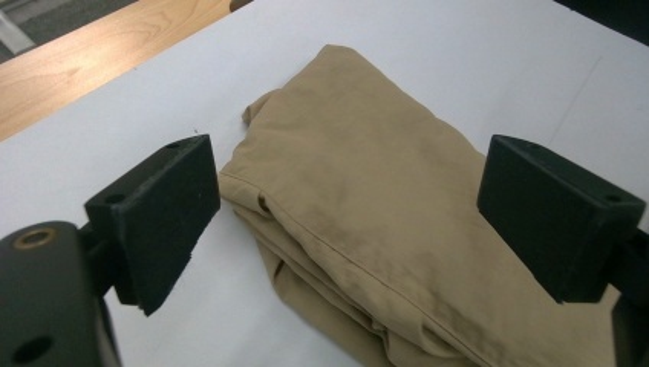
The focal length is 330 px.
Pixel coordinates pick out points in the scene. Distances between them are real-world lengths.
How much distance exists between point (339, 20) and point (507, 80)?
172 mm

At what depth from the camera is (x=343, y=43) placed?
31.2 centimetres

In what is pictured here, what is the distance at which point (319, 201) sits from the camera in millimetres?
175

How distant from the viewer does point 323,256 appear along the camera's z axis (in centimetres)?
16.3

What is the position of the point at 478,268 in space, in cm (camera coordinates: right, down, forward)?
(7.3, 4.0, 15.6)

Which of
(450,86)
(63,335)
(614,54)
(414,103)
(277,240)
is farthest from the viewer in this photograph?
(614,54)

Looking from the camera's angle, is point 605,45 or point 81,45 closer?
point 81,45

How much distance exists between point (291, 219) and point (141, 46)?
0.25m

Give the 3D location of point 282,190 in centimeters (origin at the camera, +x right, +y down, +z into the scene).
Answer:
(-2.2, 0.4, 17.7)

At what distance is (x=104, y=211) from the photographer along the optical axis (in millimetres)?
63

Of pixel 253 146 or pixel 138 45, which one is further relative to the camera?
pixel 138 45

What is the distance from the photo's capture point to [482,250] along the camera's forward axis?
0.528 feet

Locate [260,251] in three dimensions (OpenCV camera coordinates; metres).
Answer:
(-0.038, 0.042, 0.204)

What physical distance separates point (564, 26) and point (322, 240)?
0.39 meters

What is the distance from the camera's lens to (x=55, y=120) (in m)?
0.24

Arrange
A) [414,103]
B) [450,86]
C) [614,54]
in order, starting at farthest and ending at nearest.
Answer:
[614,54] → [450,86] → [414,103]

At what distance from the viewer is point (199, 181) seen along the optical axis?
90 mm

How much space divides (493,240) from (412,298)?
53 millimetres

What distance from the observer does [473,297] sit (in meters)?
0.15

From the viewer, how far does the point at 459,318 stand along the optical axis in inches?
5.64

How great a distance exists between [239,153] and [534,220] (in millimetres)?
156

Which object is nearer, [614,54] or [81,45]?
[81,45]

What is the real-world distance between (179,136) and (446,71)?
24.1 centimetres
